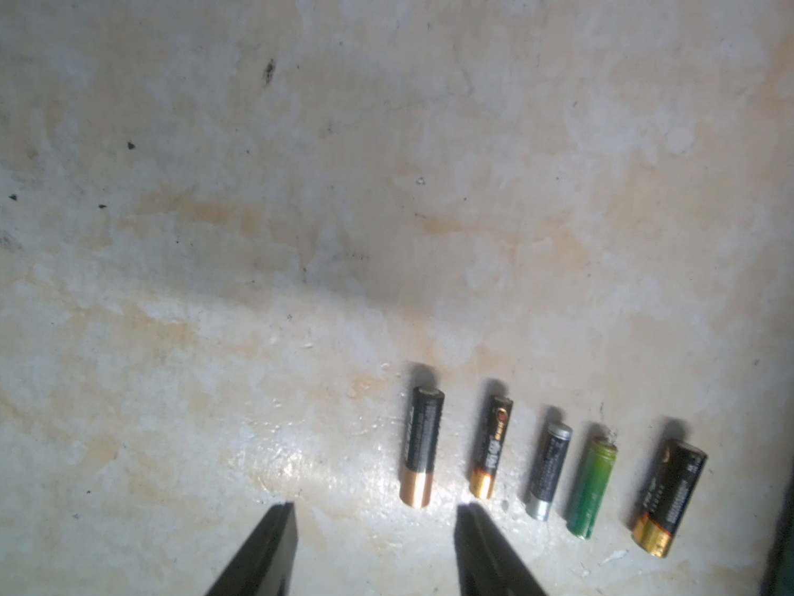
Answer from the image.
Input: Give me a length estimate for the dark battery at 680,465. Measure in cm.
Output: 4.9 cm
